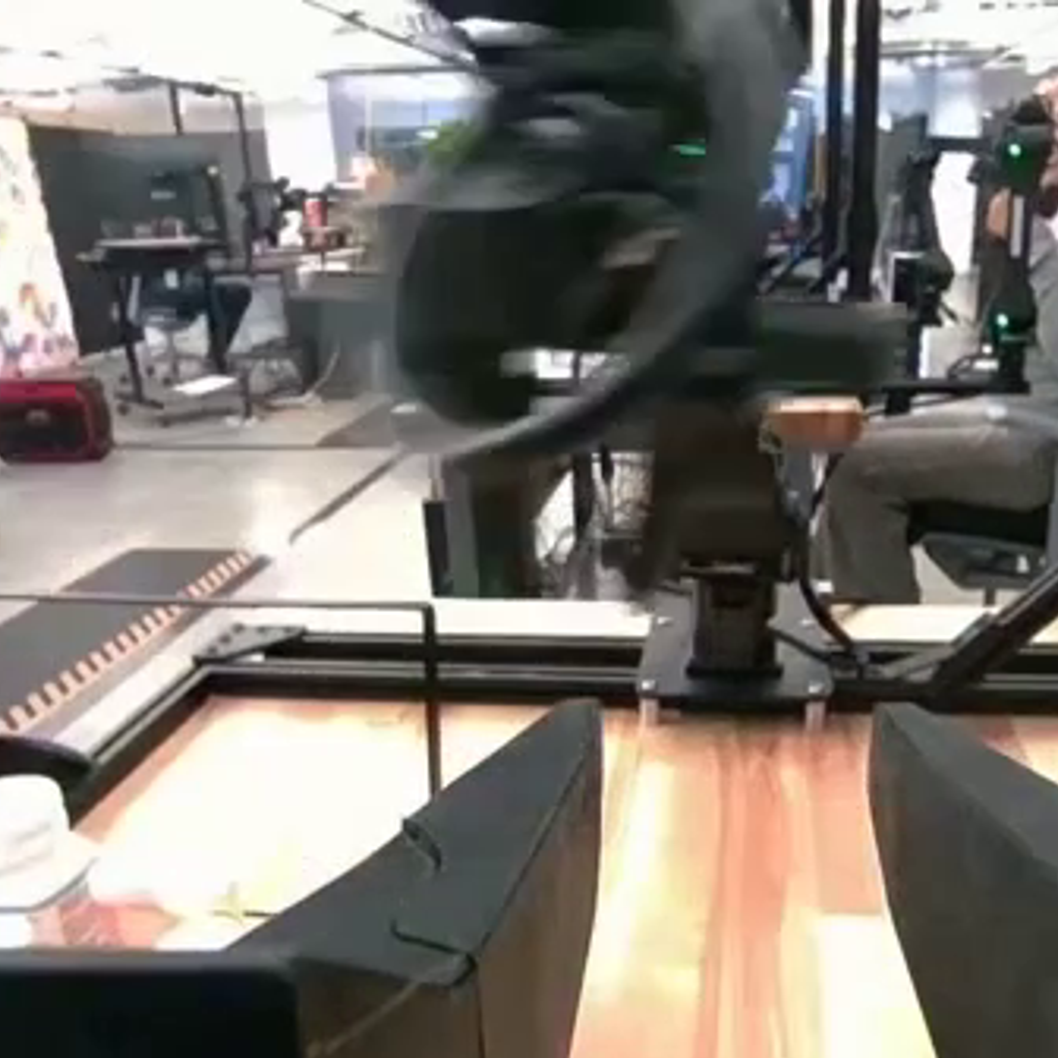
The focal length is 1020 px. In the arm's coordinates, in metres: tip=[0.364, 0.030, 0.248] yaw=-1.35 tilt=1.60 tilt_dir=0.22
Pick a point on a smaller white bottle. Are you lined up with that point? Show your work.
Smaller white bottle: pixel (7, 880)
Spot straight below the gripper: below the image
Offset right in the image ≈ -0.243 m
Offset up in the image ≈ 0.198 m
Image right, in the arm's axes = (cos(yaw), sin(yaw)) = (cos(-1.35), sin(-1.35)) = (0.219, -0.976)
Image up, in the arm's axes = (-sin(yaw), cos(yaw)) = (0.976, 0.219)
Move = offset right × image right + offset up × image up = -0.243 × (0.219, -0.976) + 0.198 × (0.976, 0.219) = (0.140, 0.281) m
Goal = tip + move = (0.364, 0.030) + (0.140, 0.281) = (0.504, 0.311) m
Length of the move = √(0.140² + 0.281²) = 0.314 m
Lined up (within 0.02 m)? 0.314 ≥ 0.02, so no
